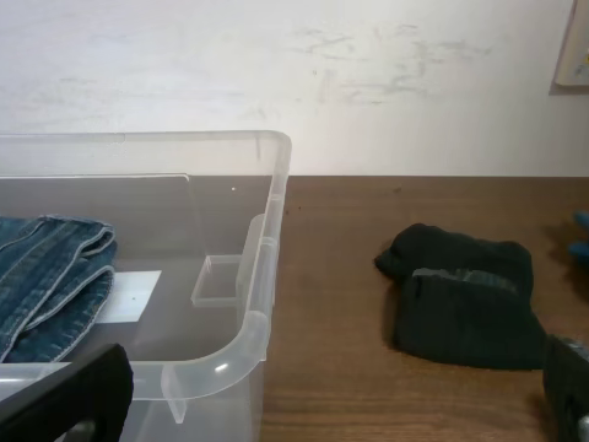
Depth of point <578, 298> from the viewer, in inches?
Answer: 14.1
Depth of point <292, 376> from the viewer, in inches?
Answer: 11.7
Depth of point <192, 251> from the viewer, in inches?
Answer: 17.2
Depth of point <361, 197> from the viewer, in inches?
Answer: 22.0
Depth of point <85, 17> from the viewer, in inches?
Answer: 21.4
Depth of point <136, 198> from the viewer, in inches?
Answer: 16.3
